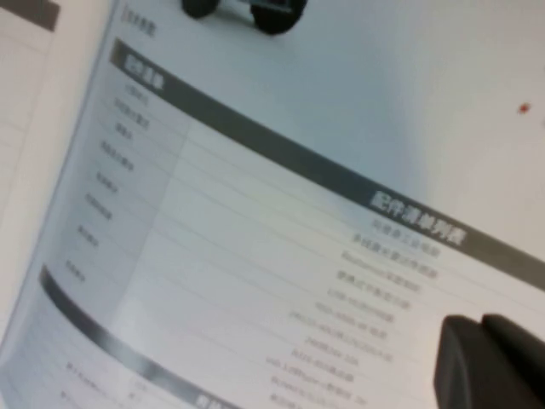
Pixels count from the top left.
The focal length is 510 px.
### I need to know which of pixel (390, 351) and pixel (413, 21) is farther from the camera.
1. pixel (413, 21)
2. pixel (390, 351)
2.

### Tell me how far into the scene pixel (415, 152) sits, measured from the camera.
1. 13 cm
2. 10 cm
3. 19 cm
1.

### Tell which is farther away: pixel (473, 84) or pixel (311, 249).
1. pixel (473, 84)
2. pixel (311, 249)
2.

